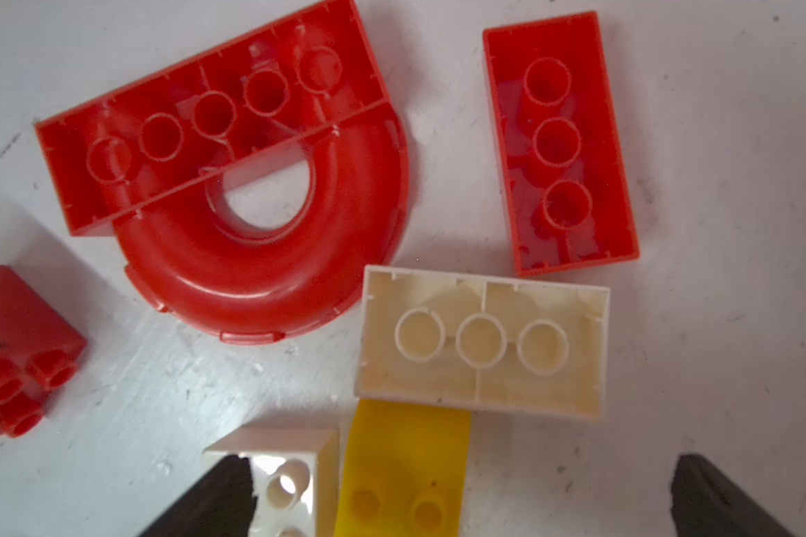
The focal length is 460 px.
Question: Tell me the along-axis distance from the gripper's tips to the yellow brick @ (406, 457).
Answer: 2.2 cm

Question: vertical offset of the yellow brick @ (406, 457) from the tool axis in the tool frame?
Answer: 2.2 cm down

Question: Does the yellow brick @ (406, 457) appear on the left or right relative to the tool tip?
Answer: left

